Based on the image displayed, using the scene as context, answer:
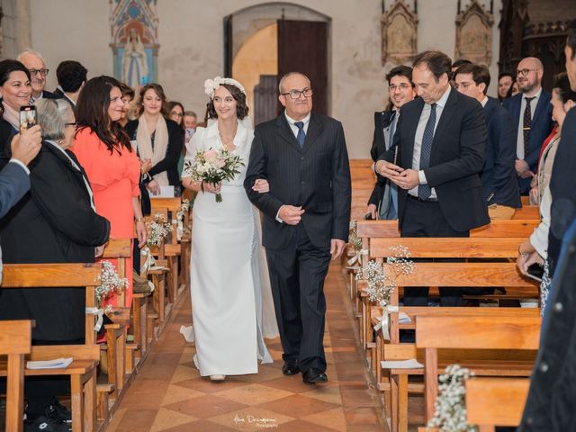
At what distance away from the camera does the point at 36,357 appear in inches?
165

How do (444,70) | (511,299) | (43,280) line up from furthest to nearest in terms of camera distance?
(511,299) > (444,70) > (43,280)

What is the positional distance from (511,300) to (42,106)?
375 cm

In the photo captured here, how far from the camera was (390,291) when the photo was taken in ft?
15.5

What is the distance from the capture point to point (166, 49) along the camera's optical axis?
50.5 ft

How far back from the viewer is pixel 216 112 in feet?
19.4

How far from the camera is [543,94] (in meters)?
8.19

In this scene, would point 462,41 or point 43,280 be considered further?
point 462,41

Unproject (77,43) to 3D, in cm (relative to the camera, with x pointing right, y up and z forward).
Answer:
(-377, 309, 1527)

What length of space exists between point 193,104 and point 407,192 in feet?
34.7

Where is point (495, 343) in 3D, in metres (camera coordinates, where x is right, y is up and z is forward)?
(0.73, -0.45, 3.00)

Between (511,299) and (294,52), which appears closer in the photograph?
(511,299)

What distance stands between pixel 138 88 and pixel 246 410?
31.8 ft

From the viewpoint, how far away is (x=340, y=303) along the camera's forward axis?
845 centimetres

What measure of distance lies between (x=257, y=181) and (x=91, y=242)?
146cm

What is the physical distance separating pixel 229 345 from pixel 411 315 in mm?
1521

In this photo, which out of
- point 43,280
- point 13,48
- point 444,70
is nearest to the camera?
point 43,280

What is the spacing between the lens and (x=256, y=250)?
6074 millimetres

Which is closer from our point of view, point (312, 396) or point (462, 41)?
point (312, 396)

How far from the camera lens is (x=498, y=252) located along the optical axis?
500 centimetres

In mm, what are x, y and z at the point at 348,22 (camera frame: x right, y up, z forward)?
(1106, 3532, 15500)

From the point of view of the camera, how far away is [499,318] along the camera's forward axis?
3.00m

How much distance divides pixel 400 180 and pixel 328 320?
2.84m
